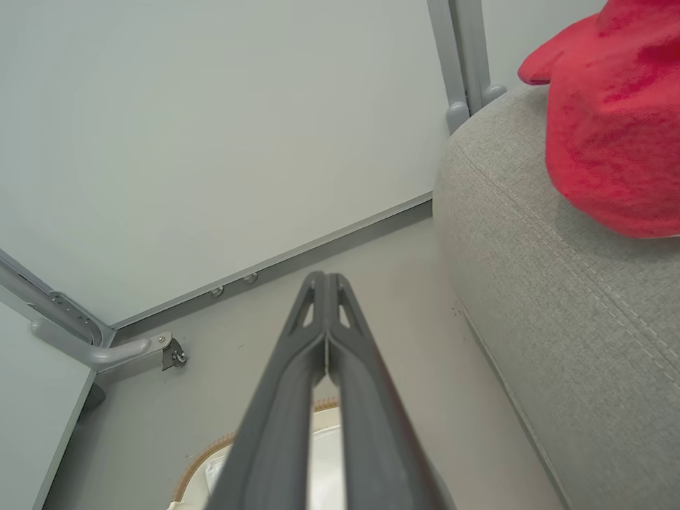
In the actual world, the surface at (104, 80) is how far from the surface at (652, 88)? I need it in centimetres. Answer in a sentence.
Measured in 3D, the distance from the surface at (104, 80) to the surface at (652, 88) is 71.9 centimetres.

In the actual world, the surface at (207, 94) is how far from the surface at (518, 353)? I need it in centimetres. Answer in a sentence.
Measured in 3D, the distance from the surface at (207, 94) to the surface at (518, 353) is 61.9 centimetres.

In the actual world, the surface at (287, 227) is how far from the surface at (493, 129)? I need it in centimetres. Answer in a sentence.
Measured in 3D, the distance from the surface at (287, 227) to the surface at (493, 129) is 52.1 centimetres.

